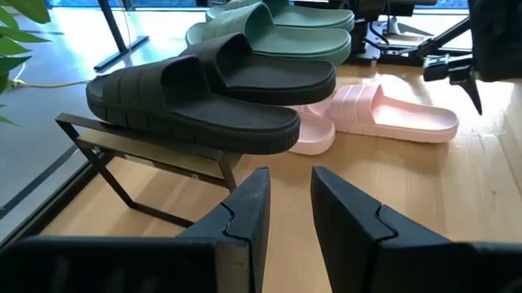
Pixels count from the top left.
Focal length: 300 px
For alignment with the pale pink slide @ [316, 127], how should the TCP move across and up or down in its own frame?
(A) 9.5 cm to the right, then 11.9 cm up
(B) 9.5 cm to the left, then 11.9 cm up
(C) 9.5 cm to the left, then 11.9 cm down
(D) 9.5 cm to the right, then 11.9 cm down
D
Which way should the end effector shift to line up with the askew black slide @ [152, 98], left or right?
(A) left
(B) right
A
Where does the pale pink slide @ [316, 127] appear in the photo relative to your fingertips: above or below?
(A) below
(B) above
B
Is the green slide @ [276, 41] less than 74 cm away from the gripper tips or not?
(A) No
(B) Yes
B
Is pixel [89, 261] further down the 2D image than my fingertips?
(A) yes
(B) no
A
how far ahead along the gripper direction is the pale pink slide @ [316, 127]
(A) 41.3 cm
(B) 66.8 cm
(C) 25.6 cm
A
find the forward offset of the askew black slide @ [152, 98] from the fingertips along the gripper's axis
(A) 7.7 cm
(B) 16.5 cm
B
